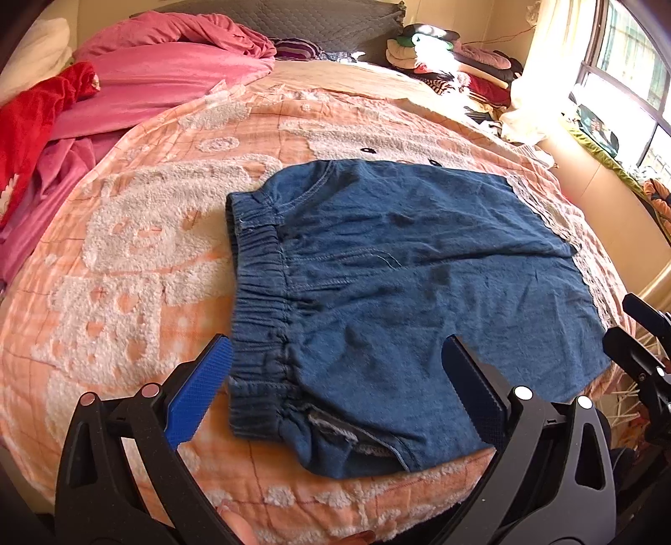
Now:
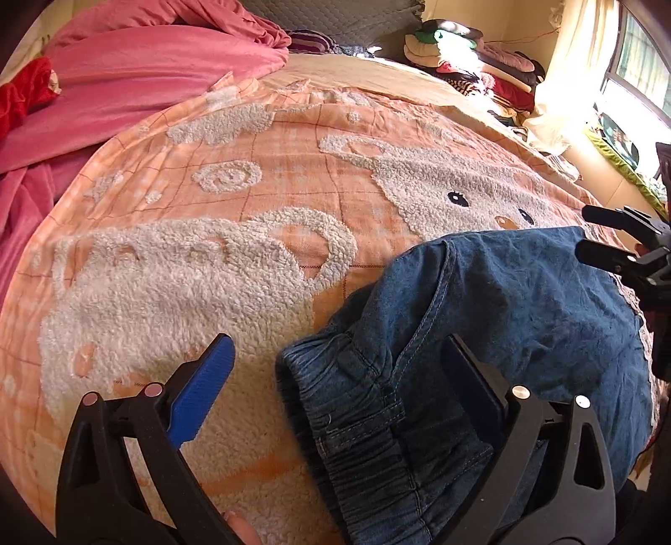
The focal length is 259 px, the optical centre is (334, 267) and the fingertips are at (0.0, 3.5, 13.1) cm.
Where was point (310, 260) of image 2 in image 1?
[255, 173]
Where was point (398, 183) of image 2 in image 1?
[323, 143]
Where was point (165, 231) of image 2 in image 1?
[180, 165]
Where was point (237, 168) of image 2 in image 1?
[224, 141]
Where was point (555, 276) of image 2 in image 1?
[447, 193]
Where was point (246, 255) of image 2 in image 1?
[223, 172]
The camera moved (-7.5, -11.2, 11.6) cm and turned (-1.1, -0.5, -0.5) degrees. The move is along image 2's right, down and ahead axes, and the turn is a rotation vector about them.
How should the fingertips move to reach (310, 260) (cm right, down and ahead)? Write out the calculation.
In image 1: (255, 173)
Lens distortion: too large to triangulate
Estimated depth ≈ 16.4 cm
Right of the camera = (x - centre x) * depth / focal length = (310 - 334) * 16.4 / 259 = -1.5 cm
Down from the camera = (y - centre y) * depth / focal length = (260 - 267) * 16.4 / 259 = -0.4 cm
Offset = (right, down, depth) - fingertips = (-1.5, -0.4, 16.4) - (0.0, 3.5, 13.1) = (-1.5, -3.9, 3.3) cm
Would the fingertips close on that exact spot? no
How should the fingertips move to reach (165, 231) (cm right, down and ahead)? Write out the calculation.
In image 1: (180, 165)
Lens distortion: too large to triangulate
Estimated depth ≈ 15.6 cm
Right of the camera ≈ -12.2 cm
Down from the camera ≈ -2.6 cm
Offset = (right, down, depth) - fingertips = (-12.2, -2.6, 15.6) - (0.0, 3.5, 13.1) = (-12.2, -6.1, 2.5) cm
Would the fingertips close on that exact spot? no
